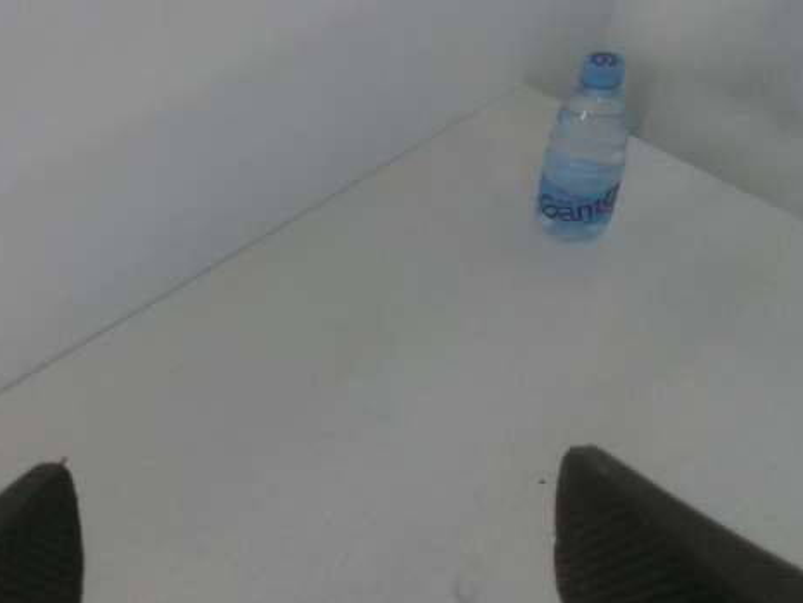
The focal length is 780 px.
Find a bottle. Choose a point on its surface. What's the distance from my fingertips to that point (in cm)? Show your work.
Where the fingertips would meet: pixel (319, 515), depth ≈ 11.9 cm
Bottle: pixel (588, 140), depth ≈ 61.6 cm
Ahead = object depth − fingertip depth = 61.6 − 11.9 = 49.7 cm
Right of the fingertips ≈ 22.7 cm
Down from the fingertips ≈ -16.5 cm
Distance = √(ahead² + right² + down²) = √(49.7² + 22.7² + (-16.5)²) = 57.1 cm
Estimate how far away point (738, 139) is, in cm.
84.3
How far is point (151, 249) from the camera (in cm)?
68.0
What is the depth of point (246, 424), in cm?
62.3
